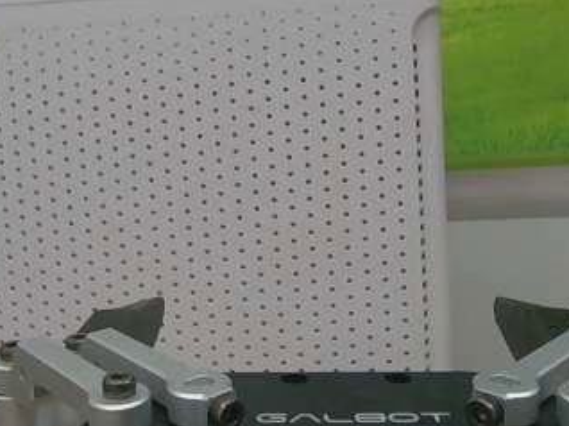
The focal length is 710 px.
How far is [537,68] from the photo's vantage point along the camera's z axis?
111.5 cm

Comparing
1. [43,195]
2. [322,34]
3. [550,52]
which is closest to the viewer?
[322,34]

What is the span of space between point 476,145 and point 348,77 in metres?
0.567

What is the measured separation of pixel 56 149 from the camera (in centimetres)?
69.4

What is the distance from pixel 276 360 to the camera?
27.52 inches

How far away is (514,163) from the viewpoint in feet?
3.763

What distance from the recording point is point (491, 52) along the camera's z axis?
1.121 meters

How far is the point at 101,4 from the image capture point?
2.172 feet

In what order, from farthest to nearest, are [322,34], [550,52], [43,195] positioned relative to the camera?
[550,52]
[43,195]
[322,34]

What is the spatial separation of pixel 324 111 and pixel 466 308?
0.659 m

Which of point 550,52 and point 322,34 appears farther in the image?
point 550,52

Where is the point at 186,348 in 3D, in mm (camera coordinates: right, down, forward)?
(-95, 131, 708)

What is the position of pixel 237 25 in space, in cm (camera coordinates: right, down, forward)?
(-4.4, -17.5, 65.0)

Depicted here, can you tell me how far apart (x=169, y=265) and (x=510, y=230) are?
0.674 metres

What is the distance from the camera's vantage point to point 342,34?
639mm

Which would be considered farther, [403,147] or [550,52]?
[550,52]

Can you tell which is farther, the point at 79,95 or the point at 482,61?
the point at 482,61

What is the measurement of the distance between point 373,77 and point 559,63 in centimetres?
60.0

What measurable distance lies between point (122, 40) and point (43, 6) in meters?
0.085

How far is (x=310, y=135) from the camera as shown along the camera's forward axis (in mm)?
659

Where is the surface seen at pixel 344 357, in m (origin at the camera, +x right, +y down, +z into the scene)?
(0.057, 0.136, 0.690)

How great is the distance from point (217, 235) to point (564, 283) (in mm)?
720

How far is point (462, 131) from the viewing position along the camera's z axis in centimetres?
114.9
